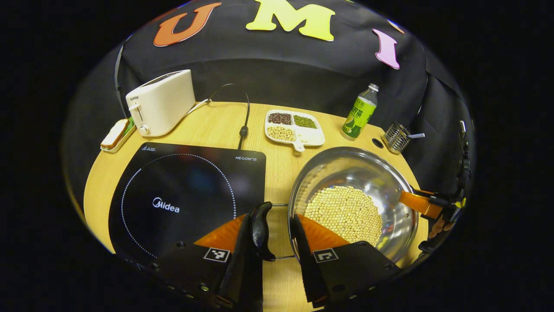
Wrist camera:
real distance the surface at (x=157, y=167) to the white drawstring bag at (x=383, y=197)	white drawstring bag not visible
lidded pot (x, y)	can't see any lidded pot
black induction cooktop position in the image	(x=181, y=190)
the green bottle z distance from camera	30.4 cm
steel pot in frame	yes
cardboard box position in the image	not in frame
